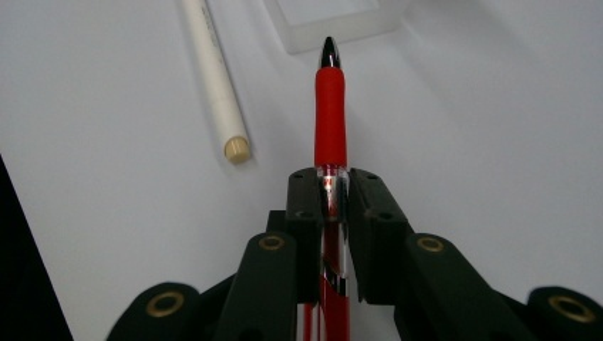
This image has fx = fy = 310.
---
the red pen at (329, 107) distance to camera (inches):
3.7
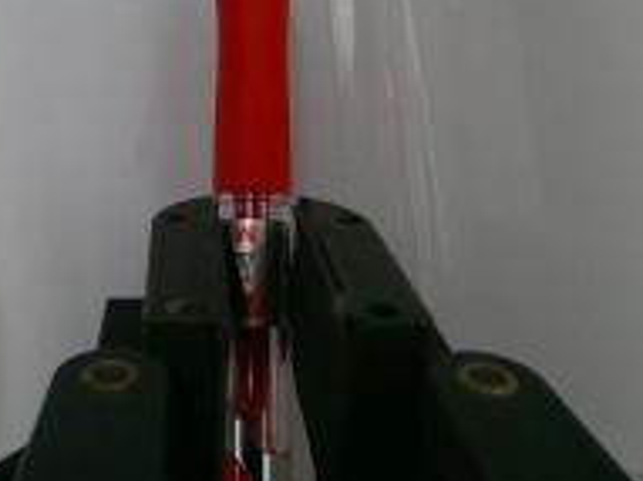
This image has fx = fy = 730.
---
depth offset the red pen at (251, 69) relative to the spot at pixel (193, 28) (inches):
-1.3
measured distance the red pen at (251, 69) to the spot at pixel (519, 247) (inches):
2.6
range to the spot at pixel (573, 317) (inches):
5.5
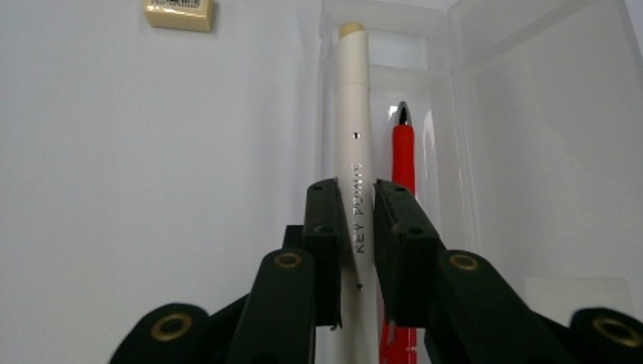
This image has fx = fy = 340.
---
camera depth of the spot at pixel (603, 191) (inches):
4.5
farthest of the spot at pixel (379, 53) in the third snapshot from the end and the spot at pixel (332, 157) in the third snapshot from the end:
spot at pixel (379, 53) in the third snapshot from the end
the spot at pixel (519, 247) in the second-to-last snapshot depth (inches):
5.5
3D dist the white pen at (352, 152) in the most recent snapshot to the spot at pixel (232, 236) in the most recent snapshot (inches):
3.6
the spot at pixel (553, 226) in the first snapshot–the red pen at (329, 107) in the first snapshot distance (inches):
5.0
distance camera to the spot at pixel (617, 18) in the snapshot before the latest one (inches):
6.1
